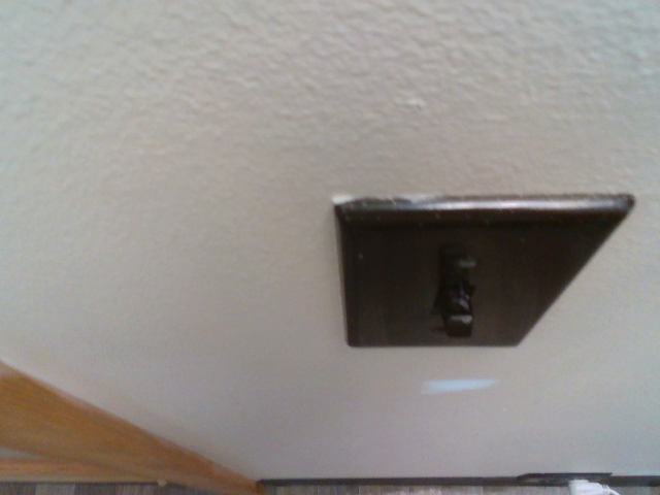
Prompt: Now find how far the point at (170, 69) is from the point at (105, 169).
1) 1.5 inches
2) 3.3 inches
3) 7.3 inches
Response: 1)

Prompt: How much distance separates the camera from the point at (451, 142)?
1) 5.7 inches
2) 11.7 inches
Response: 1)

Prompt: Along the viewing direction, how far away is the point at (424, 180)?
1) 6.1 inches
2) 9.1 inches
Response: 1)

